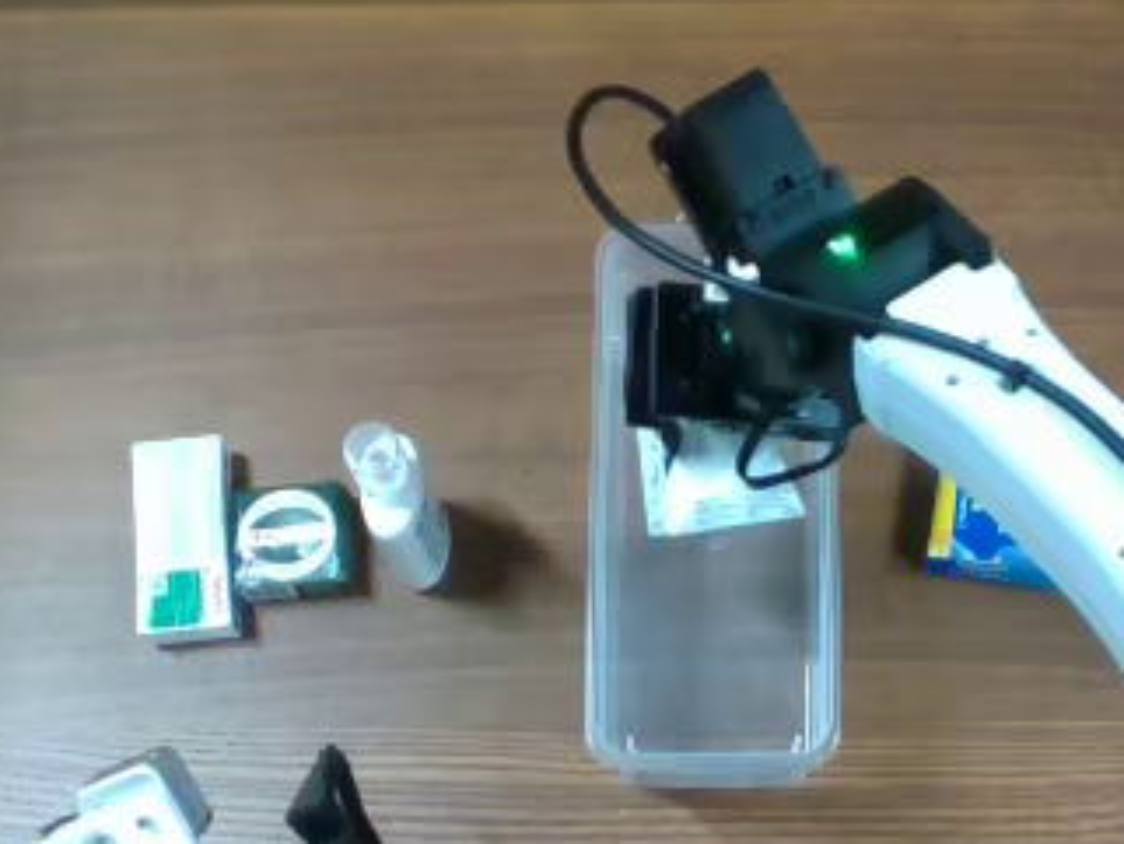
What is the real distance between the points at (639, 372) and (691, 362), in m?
0.029
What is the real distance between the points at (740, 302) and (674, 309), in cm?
4.9
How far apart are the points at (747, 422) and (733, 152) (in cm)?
15.8
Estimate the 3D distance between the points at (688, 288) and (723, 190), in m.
0.103
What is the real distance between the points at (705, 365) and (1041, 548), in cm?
25.7
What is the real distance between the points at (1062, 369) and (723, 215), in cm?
18.4
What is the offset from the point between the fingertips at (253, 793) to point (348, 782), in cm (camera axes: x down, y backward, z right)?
-0.7, 1.9, 5.2
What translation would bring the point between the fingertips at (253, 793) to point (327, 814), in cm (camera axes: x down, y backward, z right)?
0.0, 8.4, 5.8
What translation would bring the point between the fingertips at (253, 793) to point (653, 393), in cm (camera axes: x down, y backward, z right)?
-19.3, 4.0, 20.1
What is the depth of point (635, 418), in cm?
77.7
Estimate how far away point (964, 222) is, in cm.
59.2
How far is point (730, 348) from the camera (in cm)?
72.5
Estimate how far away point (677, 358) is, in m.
0.757
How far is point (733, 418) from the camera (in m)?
0.765
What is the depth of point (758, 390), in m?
0.730
